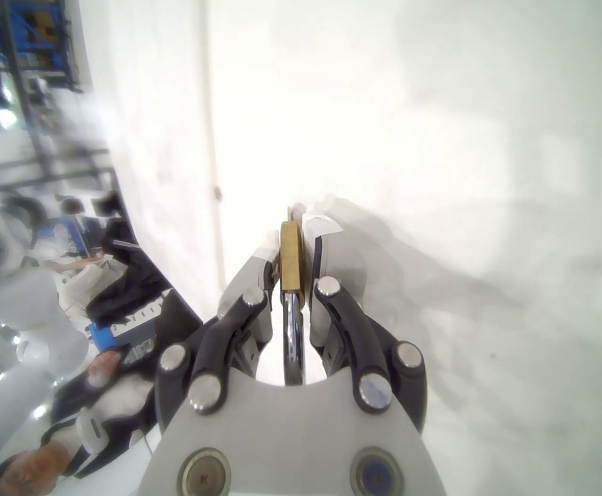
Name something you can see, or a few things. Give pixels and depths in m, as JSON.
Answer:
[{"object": "steel shackle", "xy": [292, 339], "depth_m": 0.091}, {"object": "brass padlock", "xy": [290, 261], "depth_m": 0.095}]

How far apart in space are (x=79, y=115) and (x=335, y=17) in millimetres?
4420

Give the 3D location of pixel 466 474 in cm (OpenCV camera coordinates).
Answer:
(9.2, 12.9, 11.2)

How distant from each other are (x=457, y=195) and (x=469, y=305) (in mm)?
43

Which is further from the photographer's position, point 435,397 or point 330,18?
point 435,397

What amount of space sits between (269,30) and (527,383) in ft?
0.611

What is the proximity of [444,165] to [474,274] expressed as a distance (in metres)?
0.041

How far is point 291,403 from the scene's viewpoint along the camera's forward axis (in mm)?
56

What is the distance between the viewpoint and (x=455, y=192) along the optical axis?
0.077 m

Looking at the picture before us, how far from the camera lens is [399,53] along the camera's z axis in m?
0.073

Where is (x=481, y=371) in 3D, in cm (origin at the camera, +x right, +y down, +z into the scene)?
(7.6, 5.5, 9.0)

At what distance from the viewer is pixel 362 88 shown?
0.279 ft

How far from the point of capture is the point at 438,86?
2.73 inches

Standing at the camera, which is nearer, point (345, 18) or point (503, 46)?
point (503, 46)

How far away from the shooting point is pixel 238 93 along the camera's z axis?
0.131 meters

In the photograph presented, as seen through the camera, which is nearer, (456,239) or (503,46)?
(503,46)

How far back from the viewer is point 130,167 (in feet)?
1.117

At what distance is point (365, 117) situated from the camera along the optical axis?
8.8cm
